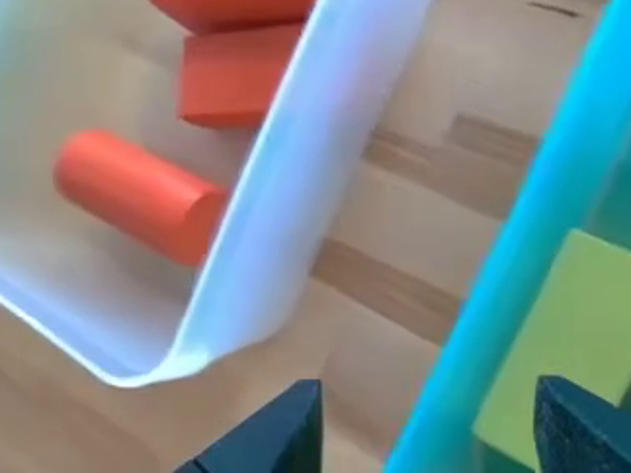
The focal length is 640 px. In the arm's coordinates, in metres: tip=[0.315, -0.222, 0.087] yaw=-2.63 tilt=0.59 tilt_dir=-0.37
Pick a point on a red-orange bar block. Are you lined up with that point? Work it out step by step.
Red-orange bar block: pixel (126, 186)
Spot straight below the gripper: (507, 385)
Gap right in the picture: about -0.127 m
Gap up in the picture: about 0.063 m
Picture right, in the arm's axes = (cos(yaw), sin(yaw)) = (cos(-2.63), sin(-2.63)) = (-0.872, -0.490)
Picture up, in the arm's axes = (-sin(yaw), cos(yaw)) = (0.490, -0.872)
Move = gap right * picture right + gap up * picture up = -0.127 * (-0.872, -0.490) + 0.063 * (0.490, -0.872) = (0.142, 0.007) m
Target = tip + move = (0.315, -0.222) + (0.142, 0.007) = (0.457, -0.215) m
Distance to move = sqrt(0.142^2 + 0.007^2) = 0.142 m
Lined up (within 0.02 m)? 0.142 >= 0.02, so no
